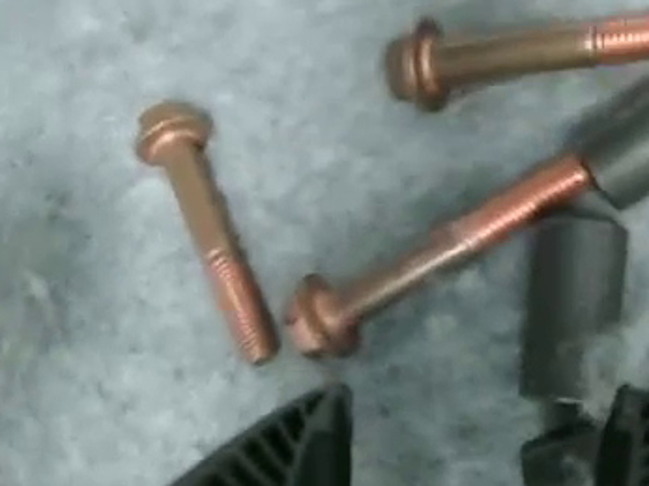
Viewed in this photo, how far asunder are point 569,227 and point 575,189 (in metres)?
0.011

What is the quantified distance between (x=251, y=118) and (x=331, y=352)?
0.068m

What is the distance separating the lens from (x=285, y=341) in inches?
8.00

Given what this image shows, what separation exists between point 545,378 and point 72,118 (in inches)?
6.77

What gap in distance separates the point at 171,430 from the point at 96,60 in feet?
0.379

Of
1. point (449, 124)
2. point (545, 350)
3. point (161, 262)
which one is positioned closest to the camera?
point (545, 350)

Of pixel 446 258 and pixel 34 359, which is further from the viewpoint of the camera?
pixel 34 359

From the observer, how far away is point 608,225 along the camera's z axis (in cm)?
15.7

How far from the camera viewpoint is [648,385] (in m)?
0.150

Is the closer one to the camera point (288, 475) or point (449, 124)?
point (288, 475)

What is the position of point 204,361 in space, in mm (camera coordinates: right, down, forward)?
(-30, 30, 217)

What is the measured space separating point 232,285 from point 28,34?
5.20 inches

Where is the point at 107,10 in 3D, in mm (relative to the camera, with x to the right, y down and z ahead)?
(-65, -70, 266)

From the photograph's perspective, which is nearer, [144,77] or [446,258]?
[446,258]

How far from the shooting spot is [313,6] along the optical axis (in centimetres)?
21.6

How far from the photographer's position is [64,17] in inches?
10.93

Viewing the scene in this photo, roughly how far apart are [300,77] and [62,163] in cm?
8.9

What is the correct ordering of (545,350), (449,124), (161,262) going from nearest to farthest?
(545,350) < (449,124) < (161,262)

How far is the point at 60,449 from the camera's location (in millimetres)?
243

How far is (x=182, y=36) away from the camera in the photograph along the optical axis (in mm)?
243

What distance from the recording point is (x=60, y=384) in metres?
0.248

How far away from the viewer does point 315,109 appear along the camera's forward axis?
0.688ft

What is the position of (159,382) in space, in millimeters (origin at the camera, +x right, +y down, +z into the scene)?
(-42, 36, 224)
